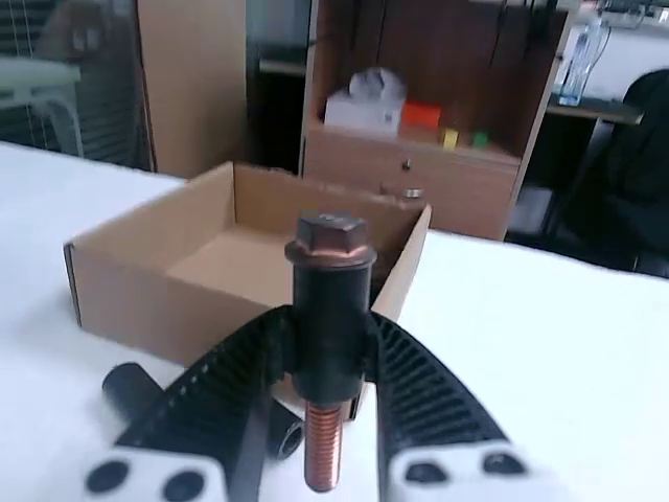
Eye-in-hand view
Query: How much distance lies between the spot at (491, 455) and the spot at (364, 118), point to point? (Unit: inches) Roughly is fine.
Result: 54 in
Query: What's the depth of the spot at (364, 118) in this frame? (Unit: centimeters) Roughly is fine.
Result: 137 cm
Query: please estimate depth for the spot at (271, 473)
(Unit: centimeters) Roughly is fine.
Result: 21 cm
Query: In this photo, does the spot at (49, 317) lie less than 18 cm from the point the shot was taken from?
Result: No
